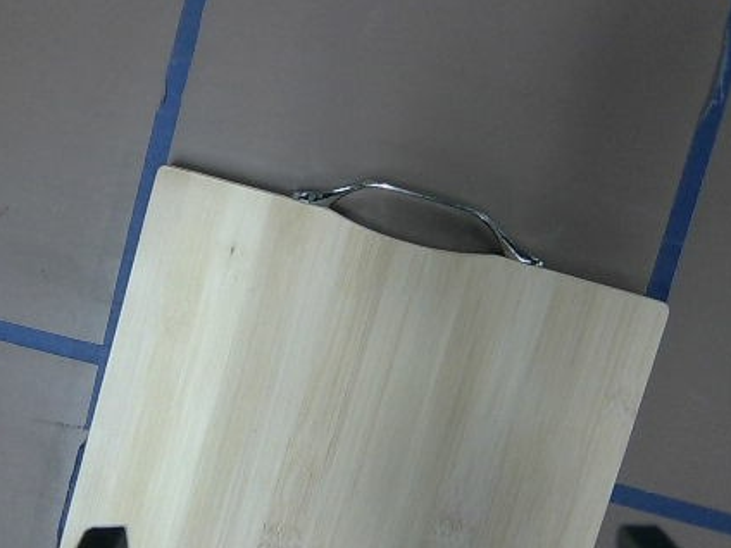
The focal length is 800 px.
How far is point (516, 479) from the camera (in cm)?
36.6
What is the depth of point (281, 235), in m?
0.36
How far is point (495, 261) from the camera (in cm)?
36.0
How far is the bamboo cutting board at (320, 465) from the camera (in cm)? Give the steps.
Actual size ≈ 23.6 cm
Edge pixels: (99, 404), (593, 540)
Size in the image = √((593 − 99)² + (540 − 404)²) = 512 px
Depth = focal length × actual size ÷ size in the image = 800 × 23.6 ÷ 512 = 36.9 cm
